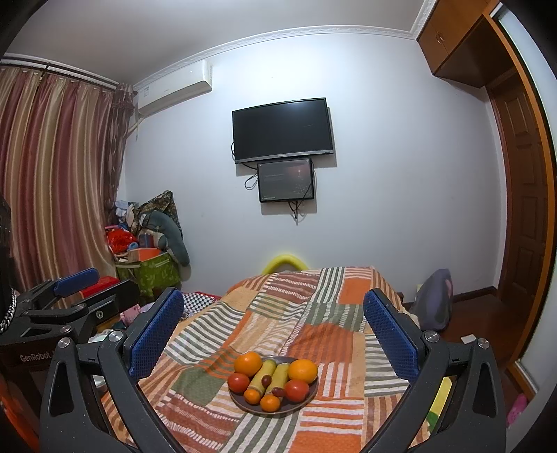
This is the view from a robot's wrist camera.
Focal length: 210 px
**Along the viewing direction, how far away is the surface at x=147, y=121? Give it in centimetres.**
174

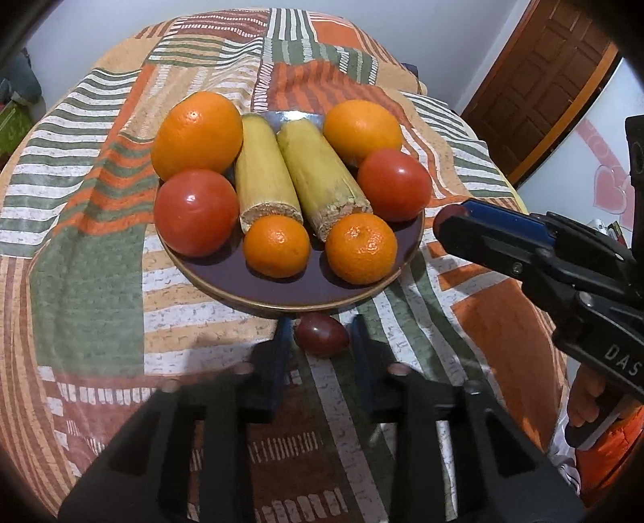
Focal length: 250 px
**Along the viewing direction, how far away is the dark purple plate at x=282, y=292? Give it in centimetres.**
12

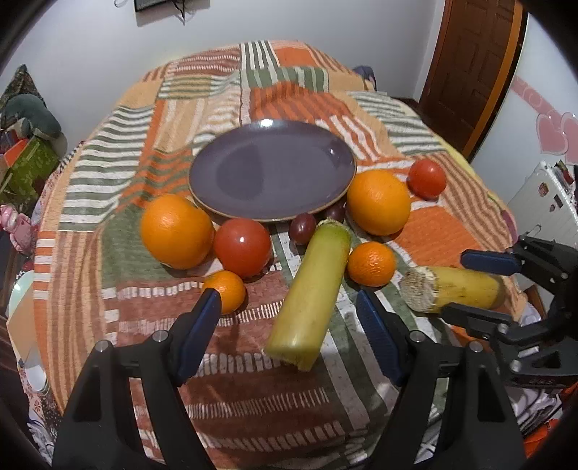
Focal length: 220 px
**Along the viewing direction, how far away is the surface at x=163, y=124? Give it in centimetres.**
33

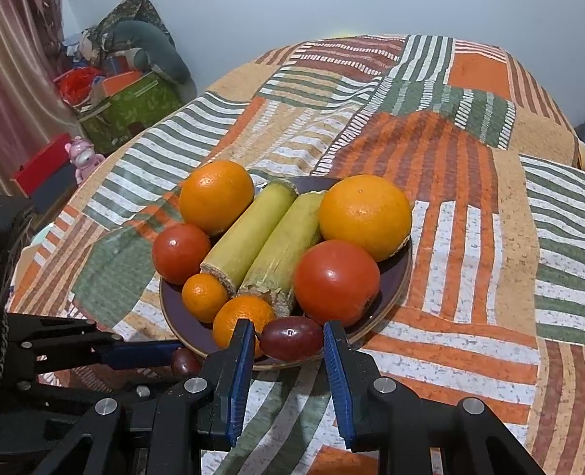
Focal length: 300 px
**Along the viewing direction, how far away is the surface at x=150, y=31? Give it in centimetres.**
114

